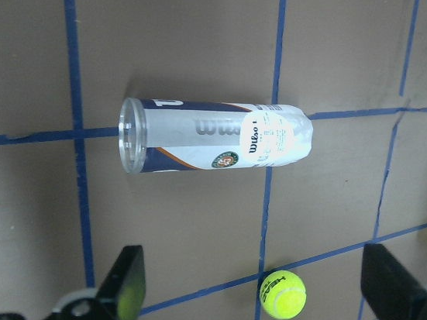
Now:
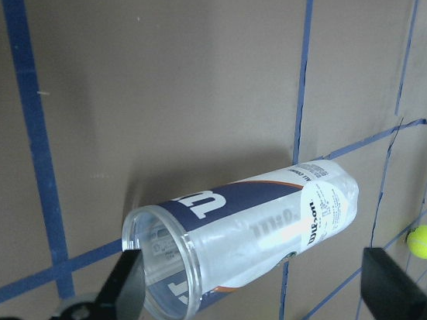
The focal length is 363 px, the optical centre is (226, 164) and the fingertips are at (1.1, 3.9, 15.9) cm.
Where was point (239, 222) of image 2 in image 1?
[184, 115]
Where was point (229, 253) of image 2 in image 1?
[171, 129]
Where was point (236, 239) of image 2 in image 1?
[179, 123]
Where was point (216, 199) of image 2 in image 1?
[176, 102]
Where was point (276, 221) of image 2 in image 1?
[217, 124]
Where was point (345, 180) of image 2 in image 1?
[299, 118]
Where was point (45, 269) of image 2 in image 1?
[68, 130]
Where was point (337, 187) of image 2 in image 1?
[286, 119]
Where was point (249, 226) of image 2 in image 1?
[192, 119]
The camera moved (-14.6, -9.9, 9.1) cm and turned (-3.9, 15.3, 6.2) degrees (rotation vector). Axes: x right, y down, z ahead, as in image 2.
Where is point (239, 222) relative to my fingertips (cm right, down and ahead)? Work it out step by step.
Match in image 1: (184, 115)
Lens distortion: small
With the camera's turn undone = (184, 115) rotated by (3.9, -15.3, -6.2) degrees = (72, 96)
Parallax in x = 72 − 239 = -167 px
Pixels from centre = 72 − 226 = -154 px
Depth = (focal length × move right − pixels from centre × move ahead) / parallax = (363 × (-14.6) − (-154) × 9.1) / (-167) = (-5299.8 − (-1401.4)) / (-167) = -3898.4 / (-167) = 23.3 cm
Right of the camera = (x − centre x) × depth / focal length = (239 − 226) × 23.3 / 363 = 0.8 cm
Down from the camera = (y − centre y) × depth / focal length = (222 − 164) × 23.3 / 363 = 3.7 cm
From the fingertips = (right, down, depth) − fingertips = (0.8, 3.7, 23.3) − (1.1, 3.9, 15.9) = (-0.3, -0.2, 7.4) cm
Between the fingers? no
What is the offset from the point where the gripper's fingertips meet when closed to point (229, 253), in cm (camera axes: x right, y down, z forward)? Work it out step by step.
Match in image 1: (171, 129)
Lens distortion: small
With the camera's turn undone = (171, 129) rotated by (3.9, -15.3, -6.2) degrees = (59, 112)
Parallax in x = 59 − 229 = -170 px
Pixels from centre = 59 − 226 = -167 px
Depth = (focal length × move right − pixels from centre × move ahead) / parallax = (363 × (-14.6) − (-167) × 9.1) / (-170) = (-5299.8 − (-1519.7)) / (-170) = -3780.1 / (-170) = 22.2 cm
Right of the camera = (x − centre x) × depth / focal length = (229 − 226) × 22.2 / 363 = 0.2 cm
Down from the camera = (y − centre y) × depth / focal length = (253 − 164) × 22.2 / 363 = 5.4 cm
From the fingertips = (right, down, depth) − fingertips = (0.2, 5.4, 22.2) − (1.1, 3.9, 15.9) = (-0.9, 1.5, 6.3) cm
Between the fingers? no
